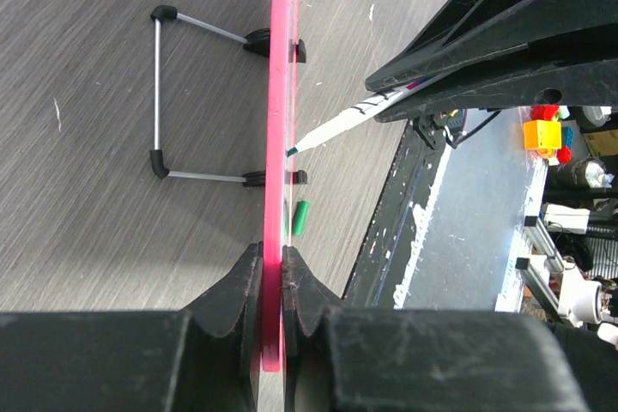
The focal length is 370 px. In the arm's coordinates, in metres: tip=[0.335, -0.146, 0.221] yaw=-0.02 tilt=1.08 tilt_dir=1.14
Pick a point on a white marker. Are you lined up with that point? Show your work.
White marker: pixel (381, 100)
Where the gripper would land if it went straight down: (125, 242)
Offset right in the picture ≈ 0.071 m
Offset up in the picture ≈ 0.077 m
Picture right, in the arm's axes = (cos(yaw), sin(yaw)) = (cos(-0.02), sin(-0.02)) = (1.000, -0.020)
Picture up, in the arm's axes = (-sin(yaw), cos(yaw)) = (0.020, 1.000)
Move = offset right × picture right + offset up × picture up = 0.071 × (1.000, -0.020) + 0.077 × (0.020, 1.000) = (0.073, 0.076) m
Goal = tip + move = (0.335, -0.146) + (0.073, 0.076) = (0.408, -0.070) m
Distance to move = √(0.073² + 0.076²) = 0.105 m
Lined up (within 0.02 m)? 0.105 ≥ 0.02, so no
